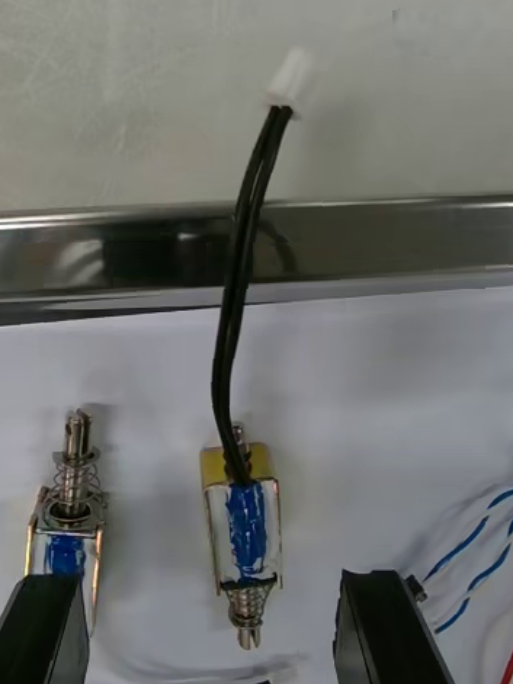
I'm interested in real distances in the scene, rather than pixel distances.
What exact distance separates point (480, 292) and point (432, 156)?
3.2cm

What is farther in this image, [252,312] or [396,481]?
[396,481]

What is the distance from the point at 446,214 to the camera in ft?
0.311

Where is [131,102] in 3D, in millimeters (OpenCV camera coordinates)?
(-23, -45, 103)

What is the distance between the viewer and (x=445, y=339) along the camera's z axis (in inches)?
5.17

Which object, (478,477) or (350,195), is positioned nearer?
(350,195)

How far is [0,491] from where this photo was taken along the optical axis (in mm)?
123

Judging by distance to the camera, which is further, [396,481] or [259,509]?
[396,481]

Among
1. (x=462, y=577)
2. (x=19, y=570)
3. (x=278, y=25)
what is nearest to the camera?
(x=278, y=25)

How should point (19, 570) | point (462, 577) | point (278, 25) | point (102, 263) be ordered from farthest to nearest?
1. point (462, 577)
2. point (19, 570)
3. point (278, 25)
4. point (102, 263)

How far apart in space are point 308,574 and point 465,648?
57 mm

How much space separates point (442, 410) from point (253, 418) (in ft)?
0.148

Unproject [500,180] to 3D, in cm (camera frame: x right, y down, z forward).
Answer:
(5.1, -3.4, 12.2)

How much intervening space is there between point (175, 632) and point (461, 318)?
10.5 centimetres

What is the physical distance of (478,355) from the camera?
13.4 centimetres

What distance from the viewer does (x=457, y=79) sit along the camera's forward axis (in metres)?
0.113

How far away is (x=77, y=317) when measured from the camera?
11.3 cm

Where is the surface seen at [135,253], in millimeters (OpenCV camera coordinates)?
(-18, -13, 84)

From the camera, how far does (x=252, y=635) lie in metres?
0.140

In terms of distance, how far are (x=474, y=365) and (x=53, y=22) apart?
113mm

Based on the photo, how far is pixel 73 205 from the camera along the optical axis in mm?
107

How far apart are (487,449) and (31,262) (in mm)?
115

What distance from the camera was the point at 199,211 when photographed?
86mm
